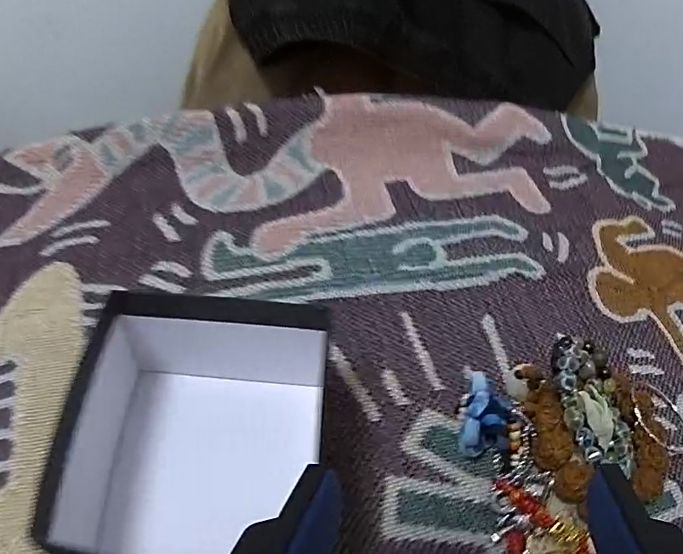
Q: How far apart are the open black box located at (184, 436) and the point at (669, 489) in real space, point to point? (Use unknown if it's out of view.)
A: About 9.9 inches.
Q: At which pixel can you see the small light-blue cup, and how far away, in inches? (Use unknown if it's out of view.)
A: unknown
